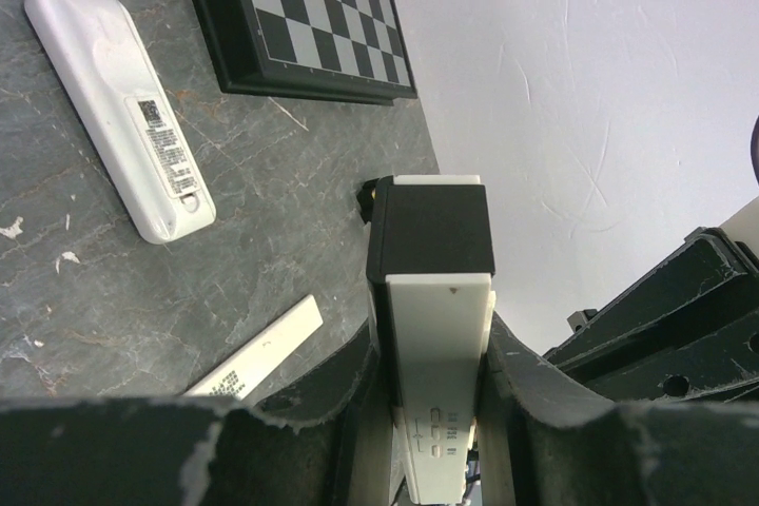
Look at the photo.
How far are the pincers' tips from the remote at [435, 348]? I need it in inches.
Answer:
2.0in
